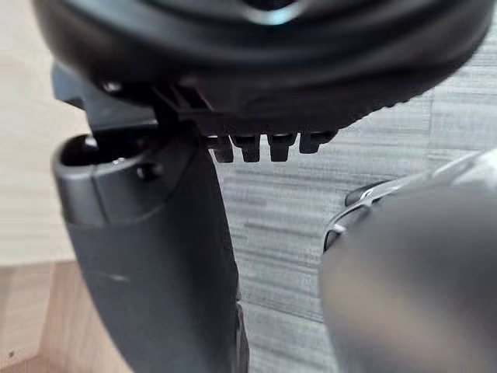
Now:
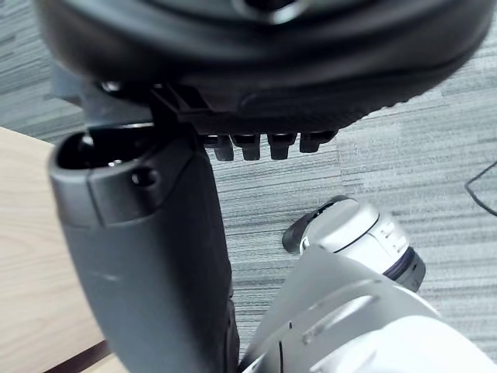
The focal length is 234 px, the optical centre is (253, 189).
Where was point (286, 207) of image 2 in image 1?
[356, 167]
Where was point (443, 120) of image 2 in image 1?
out of view
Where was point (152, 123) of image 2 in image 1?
on the gripper
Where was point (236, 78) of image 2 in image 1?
on the gripper
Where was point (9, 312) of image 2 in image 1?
hidden
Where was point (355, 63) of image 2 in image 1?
on the gripper
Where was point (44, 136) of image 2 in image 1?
hidden
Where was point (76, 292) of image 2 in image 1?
hidden
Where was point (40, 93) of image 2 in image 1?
hidden
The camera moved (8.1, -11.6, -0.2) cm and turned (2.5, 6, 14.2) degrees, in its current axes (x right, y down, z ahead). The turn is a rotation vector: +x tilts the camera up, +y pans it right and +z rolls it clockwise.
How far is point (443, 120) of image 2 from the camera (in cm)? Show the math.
Match in image 1: out of view, so can't triangulate
Estimated depth: about 50.8 cm
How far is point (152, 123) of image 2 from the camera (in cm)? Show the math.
Match in image 1: it moves with the camera, so can't triangulate
Estimated depth: about 5.1 cm
